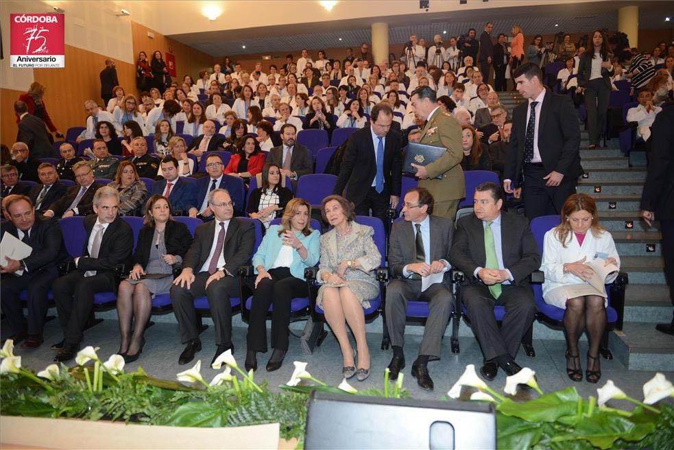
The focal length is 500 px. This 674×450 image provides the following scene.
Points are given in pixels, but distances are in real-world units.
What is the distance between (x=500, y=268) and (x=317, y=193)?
193cm

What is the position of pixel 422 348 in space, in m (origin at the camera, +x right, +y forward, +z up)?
(0.49, 2.87, -0.71)

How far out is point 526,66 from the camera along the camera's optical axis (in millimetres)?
3268

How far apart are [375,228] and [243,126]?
3187mm

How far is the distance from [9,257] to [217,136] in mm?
3150

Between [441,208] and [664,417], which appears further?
[441,208]

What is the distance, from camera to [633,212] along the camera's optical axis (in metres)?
4.55

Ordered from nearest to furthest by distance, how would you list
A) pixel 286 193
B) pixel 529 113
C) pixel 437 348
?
pixel 437 348
pixel 529 113
pixel 286 193

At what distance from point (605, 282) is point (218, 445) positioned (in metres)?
2.63

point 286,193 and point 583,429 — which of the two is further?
point 286,193

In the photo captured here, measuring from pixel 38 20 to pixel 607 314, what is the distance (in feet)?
17.0

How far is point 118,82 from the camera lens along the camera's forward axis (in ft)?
32.5

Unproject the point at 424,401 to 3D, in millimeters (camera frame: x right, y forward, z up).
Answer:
(144, 825, -292)

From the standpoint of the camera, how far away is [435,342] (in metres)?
2.86

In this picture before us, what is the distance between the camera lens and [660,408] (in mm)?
1013

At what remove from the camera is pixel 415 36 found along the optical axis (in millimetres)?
10578

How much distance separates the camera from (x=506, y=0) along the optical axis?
10328 millimetres

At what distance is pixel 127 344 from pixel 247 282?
3.00ft

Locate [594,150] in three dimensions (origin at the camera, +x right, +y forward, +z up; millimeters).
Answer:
(3051, 5895, 880)

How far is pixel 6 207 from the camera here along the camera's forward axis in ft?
12.1

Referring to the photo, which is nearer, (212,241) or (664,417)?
(664,417)

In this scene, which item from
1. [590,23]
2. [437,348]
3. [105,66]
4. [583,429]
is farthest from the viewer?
[590,23]

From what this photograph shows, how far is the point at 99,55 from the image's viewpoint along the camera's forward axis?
395 inches
